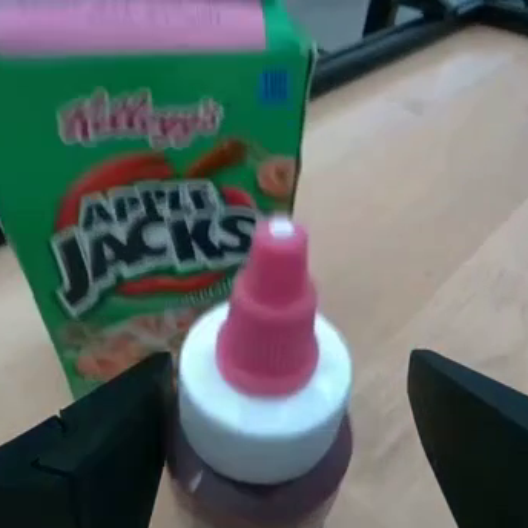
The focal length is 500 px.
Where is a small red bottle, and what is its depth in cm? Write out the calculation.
Position in the image: (260, 447)
Edge pixels: (178, 385), (350, 385)
Size in the image = 350 − 178 = 172 px
True size ≈ 2.6 cm
Distance from the camera = focal length × true size / size in the image = 500 × 2.6 / 172 = 7.6 cm
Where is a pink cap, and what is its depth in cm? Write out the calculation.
Position in the image: (266, 338)
Edge pixels: (229, 306), (316, 306)
Size in the image = 316 − 229 = 87 px
True size ≈ 1.2 cm
Distance from the camera = focal length × true size / size in the image = 500 × 1.2 / 87 = 6.9 cm
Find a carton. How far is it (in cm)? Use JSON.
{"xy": [131, 100], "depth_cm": 10.4}
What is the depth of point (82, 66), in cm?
9.8
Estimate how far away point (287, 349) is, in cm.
6.7
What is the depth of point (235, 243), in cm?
13.5
